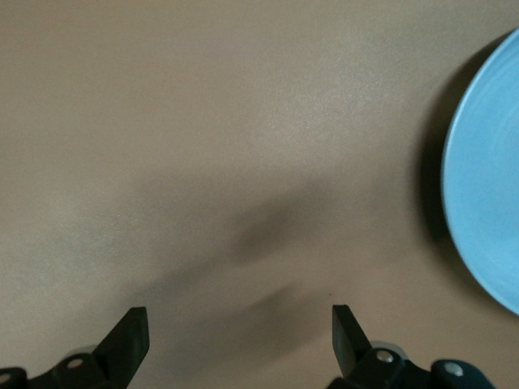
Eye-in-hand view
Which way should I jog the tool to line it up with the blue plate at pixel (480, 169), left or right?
Right
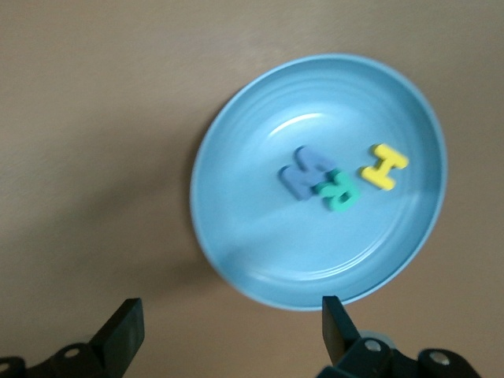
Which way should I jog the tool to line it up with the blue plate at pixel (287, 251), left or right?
Right
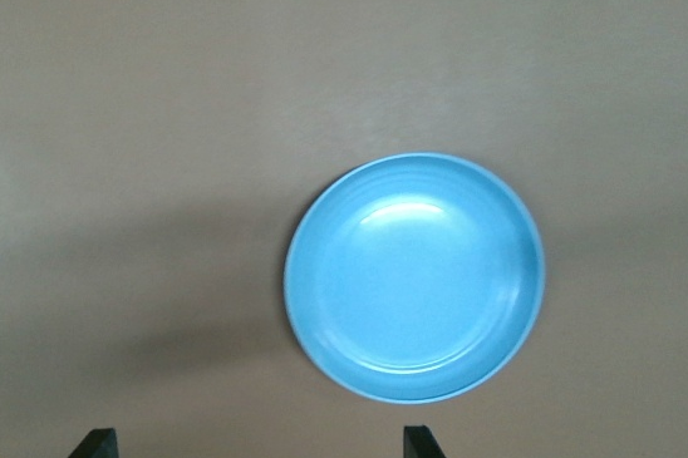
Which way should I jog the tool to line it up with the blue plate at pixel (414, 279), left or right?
Right
